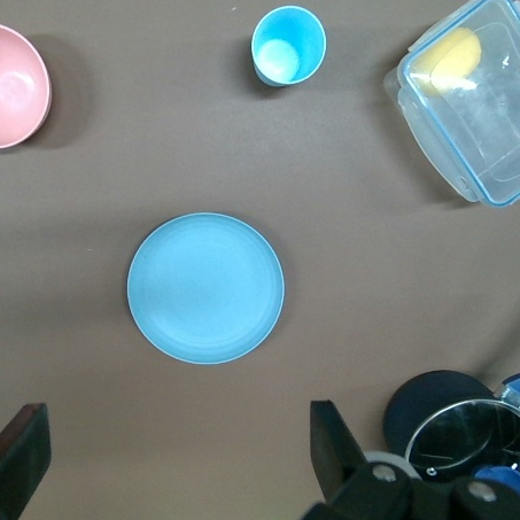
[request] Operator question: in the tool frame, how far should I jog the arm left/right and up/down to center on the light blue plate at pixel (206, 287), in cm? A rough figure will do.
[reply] It's 1 cm to the right and 4 cm down.
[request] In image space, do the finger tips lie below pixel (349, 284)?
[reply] Yes.
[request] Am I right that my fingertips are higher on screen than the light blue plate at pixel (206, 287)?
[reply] No.
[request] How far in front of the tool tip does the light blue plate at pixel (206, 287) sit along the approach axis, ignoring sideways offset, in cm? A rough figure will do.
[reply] That'd be 42 cm.
